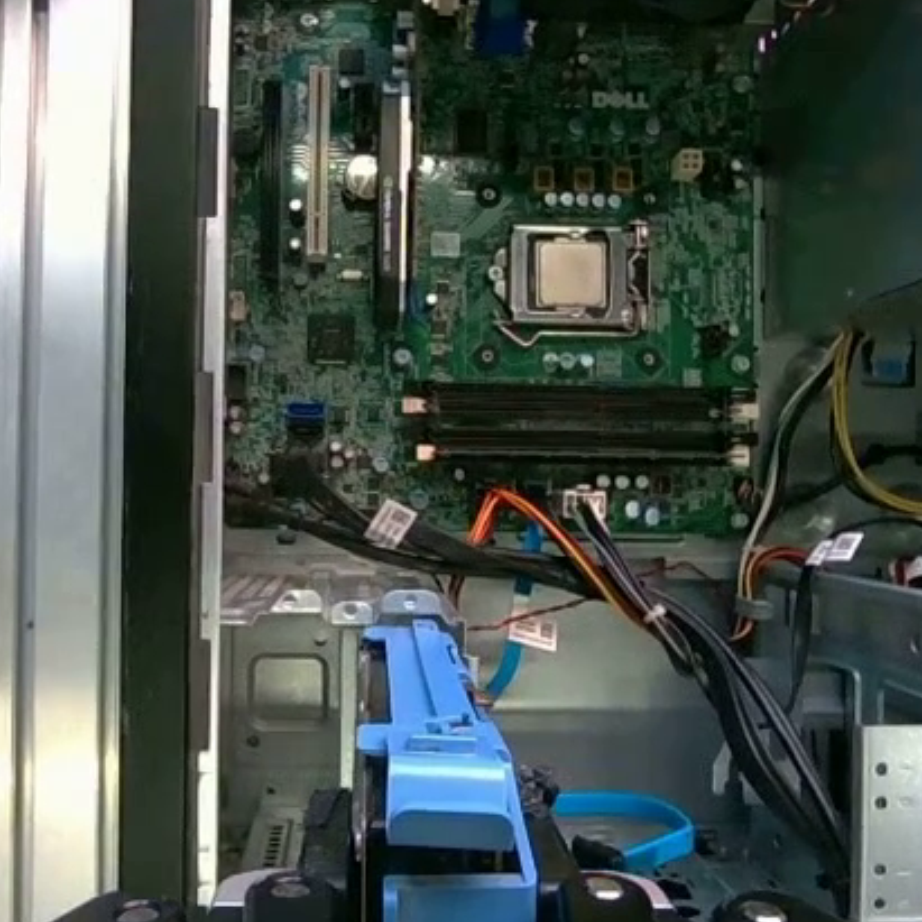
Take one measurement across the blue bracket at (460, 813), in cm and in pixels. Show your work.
Physical size ≈ 2.0 cm
Opposite edges: (386, 821), (519, 807)
Size in pixels = √((519 − 386)² + (821 − 807)²) = 134 px
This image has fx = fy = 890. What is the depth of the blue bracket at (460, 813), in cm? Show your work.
Depth = focal length × physical size / size in pixels = 890 × 2.0 / 134 = 13.3 cm
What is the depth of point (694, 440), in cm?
40.2
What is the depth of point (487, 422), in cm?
39.9
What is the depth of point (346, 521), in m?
0.342
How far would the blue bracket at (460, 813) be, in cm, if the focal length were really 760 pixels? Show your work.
Depth = focal length × physical size / size in pixels = 760 × 2.0 / 134 = 11.3 cm
